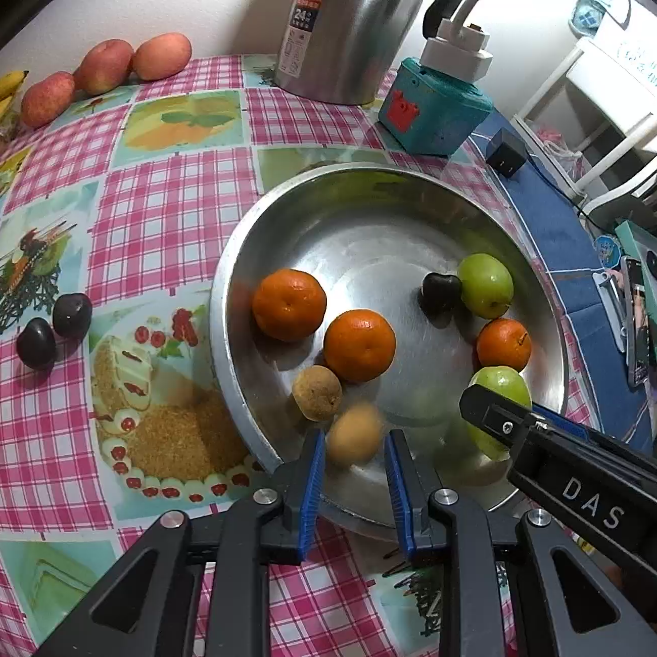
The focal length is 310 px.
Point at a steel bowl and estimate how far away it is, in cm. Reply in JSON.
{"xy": [240, 263], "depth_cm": 13.7}
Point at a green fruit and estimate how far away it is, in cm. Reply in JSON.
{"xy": [485, 285], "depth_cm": 17.6}
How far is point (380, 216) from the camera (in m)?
0.201
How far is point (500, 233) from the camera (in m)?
0.204
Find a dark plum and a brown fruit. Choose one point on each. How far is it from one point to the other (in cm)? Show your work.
Dark plum: at (441, 293), depth ≈ 18.3 cm
Brown fruit: at (317, 386), depth ≈ 14.1 cm
Offset across the image ≈ 8.9 cm
Depth offset = 18.3 - 14.1 = 4.2 cm
Straight-line distance = √(offset across the image² + depth offset²) = √(8.9² + 4.2²) = 9.8 cm
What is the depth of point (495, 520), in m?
0.069
